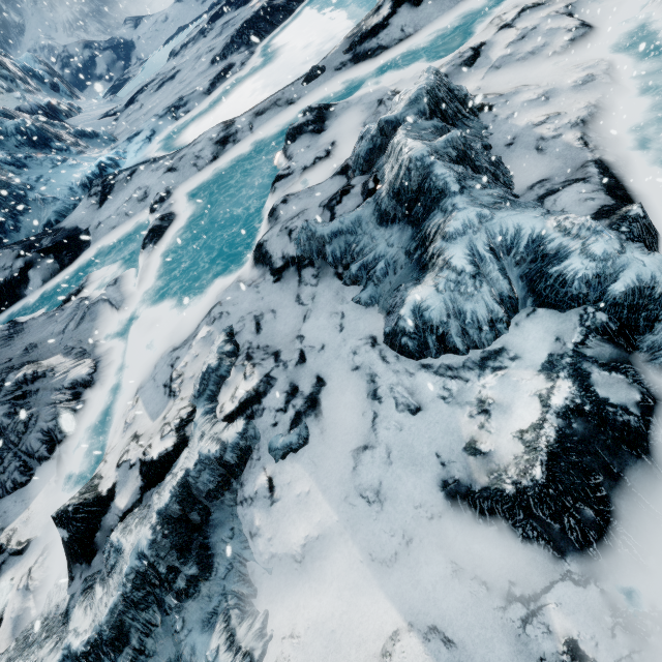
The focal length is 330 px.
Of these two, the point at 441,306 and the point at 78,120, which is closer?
the point at 441,306

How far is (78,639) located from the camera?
3.28 metres

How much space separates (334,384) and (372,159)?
3.59 m

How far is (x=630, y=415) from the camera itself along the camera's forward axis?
2.54 metres

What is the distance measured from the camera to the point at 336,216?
5047 millimetres

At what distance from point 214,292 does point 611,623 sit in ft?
21.5

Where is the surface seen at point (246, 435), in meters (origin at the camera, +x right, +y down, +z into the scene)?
(-1.01, 1.25, 3.95)

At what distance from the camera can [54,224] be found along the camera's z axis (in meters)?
13.8

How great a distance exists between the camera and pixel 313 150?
25.0 ft

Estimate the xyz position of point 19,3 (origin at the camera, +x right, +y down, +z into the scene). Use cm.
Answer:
(-6960, -7307, 7388)

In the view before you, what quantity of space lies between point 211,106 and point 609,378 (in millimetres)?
17953

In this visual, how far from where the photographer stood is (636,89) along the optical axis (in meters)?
4.75

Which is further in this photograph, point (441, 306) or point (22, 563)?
point (22, 563)

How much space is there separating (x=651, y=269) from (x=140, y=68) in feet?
192

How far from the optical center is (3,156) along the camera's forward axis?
15328 millimetres

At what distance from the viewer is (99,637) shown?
3211 millimetres

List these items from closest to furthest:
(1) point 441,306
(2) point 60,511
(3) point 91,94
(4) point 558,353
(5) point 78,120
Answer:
(4) point 558,353 → (1) point 441,306 → (2) point 60,511 → (5) point 78,120 → (3) point 91,94

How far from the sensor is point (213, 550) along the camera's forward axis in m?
3.45

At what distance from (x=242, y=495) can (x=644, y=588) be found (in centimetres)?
344

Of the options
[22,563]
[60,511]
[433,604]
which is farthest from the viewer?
[22,563]

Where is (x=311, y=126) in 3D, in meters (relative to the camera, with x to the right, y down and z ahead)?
(-0.47, -4.97, 8.05)

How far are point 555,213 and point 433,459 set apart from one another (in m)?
2.67

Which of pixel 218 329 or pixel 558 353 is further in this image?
pixel 218 329
